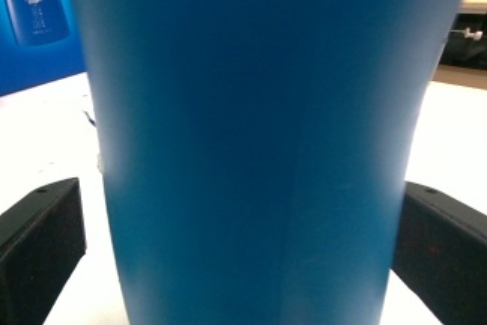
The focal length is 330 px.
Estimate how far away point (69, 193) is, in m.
0.089
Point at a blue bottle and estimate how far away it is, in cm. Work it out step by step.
Pixel: (35, 8)
Opposite edges: (11, 21), (63, 10)
Size in the image = √((63 - 11)² + (21 - 10)²) = 53 px
True size ≈ 6.1 cm
Distance = focal length · true size / size in the image = 330 · 6.1 / 53 = 38.0 cm
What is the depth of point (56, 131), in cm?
29.2
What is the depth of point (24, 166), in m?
0.245
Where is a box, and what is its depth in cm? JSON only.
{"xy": [18, 26], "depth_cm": 36.5}
